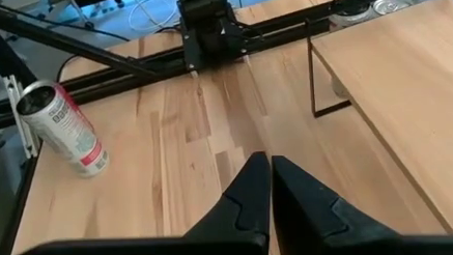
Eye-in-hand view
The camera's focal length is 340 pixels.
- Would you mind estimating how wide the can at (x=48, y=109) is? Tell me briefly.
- roughly 0.061m
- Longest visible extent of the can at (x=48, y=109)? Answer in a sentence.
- I'd say 0.169m.
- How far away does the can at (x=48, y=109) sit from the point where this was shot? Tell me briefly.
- About 0.445m from the camera.
